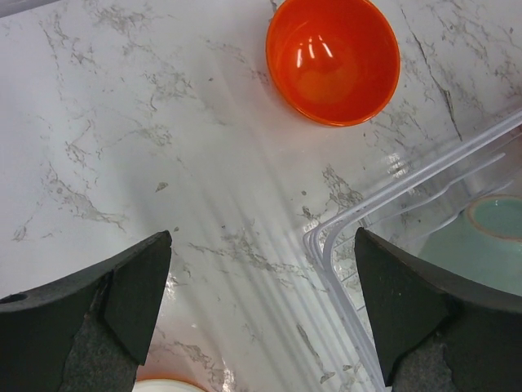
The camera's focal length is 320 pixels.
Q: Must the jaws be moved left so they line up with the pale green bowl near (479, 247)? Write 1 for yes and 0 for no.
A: 0
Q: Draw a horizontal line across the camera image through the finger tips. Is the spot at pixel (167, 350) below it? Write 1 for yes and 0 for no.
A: 1.
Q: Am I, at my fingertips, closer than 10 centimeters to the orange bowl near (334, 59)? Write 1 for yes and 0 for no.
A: 0
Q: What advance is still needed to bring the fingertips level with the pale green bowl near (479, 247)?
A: Only counting the approach direction, the pale green bowl near (479, 247) is forward of the fingertip plane by 3.2 centimeters.
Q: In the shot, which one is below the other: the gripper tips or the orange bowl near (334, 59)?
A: The gripper tips appear below the orange bowl near (334, 59) in the shot.
